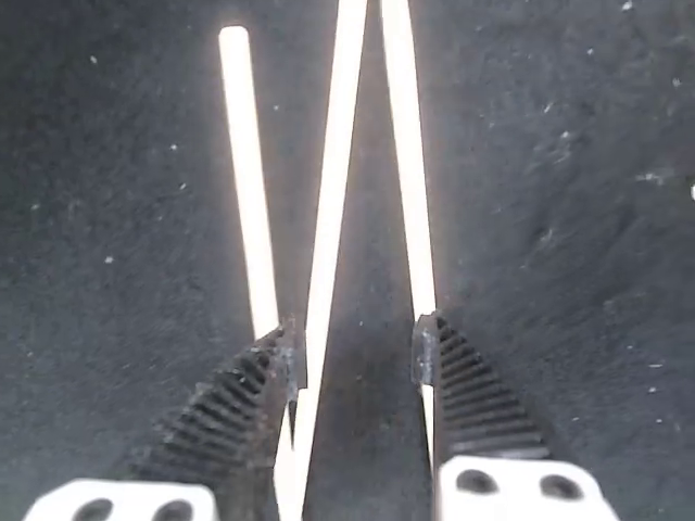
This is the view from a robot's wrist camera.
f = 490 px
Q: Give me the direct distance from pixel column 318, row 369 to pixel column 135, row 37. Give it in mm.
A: 103 millimetres
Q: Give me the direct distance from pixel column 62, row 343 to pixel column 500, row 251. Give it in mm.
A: 130 millimetres
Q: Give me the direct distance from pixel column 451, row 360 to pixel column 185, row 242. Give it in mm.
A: 77 millimetres
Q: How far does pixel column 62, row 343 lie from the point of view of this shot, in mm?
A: 145 millimetres
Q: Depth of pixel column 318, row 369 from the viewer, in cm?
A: 15.4 centimetres
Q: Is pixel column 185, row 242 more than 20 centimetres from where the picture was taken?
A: no
